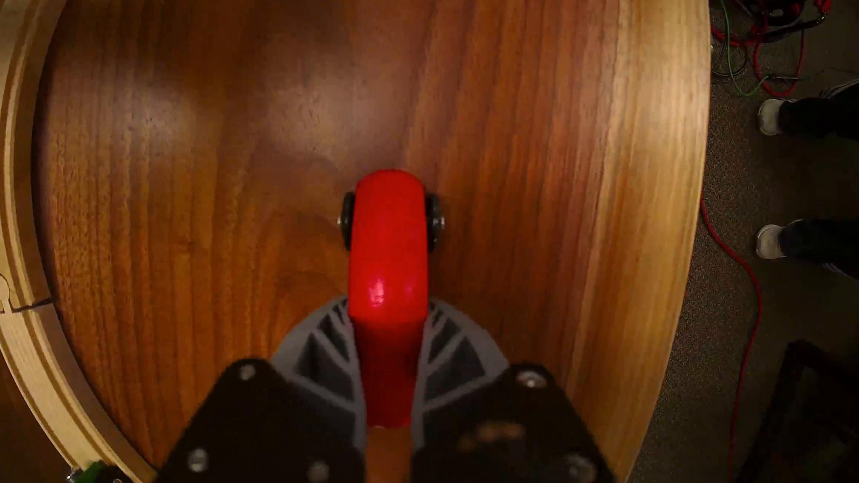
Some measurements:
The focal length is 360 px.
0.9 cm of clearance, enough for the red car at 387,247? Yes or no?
No
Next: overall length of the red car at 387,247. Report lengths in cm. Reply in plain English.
The maximum extent of the red car at 387,247 is roughly 8.0 cm.
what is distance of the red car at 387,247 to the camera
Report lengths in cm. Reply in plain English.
By my estimate, the red car at 387,247 is 10.1 cm from the camera.
